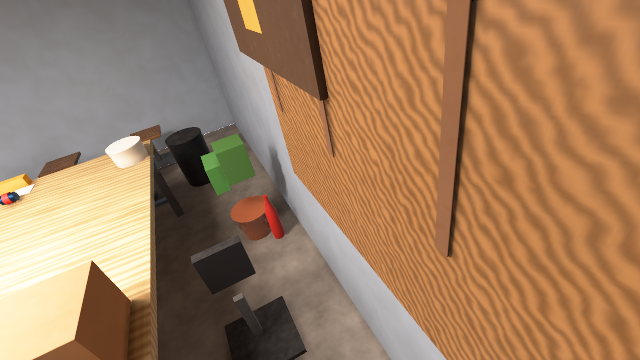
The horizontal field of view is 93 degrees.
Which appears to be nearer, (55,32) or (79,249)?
(79,249)

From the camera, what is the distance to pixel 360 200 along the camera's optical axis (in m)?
1.06

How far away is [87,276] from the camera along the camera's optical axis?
1197 mm

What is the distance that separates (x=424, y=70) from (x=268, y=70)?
111.2cm

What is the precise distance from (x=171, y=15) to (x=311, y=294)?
4122 mm

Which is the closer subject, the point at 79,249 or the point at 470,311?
the point at 470,311

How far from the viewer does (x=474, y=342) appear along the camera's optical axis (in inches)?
29.37

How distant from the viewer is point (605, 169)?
33.7cm

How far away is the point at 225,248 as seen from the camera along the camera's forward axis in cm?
172.9

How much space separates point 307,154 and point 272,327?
133.3cm

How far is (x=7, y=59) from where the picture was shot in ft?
12.11

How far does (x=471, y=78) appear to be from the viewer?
0.45 meters

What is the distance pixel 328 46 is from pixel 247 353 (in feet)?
6.43

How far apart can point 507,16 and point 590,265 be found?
13.12 inches

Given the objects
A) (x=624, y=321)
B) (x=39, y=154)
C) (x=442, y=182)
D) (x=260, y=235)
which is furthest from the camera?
(x=39, y=154)

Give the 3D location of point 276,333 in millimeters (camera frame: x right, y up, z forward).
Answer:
(-293, -1036, 2068)

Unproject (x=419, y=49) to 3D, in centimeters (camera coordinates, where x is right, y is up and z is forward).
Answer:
(16.9, 22.1, 52.0)

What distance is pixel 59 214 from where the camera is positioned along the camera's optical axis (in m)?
2.20

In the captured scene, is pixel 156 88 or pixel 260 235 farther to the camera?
pixel 156 88

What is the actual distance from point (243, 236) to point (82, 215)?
1.26 metres

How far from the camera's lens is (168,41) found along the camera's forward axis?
4302mm

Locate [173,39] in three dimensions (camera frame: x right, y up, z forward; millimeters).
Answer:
(-2063, 1978, 4316)

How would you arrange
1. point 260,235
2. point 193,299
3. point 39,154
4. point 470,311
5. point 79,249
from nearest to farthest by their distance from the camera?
point 470,311 < point 79,249 < point 193,299 < point 260,235 < point 39,154
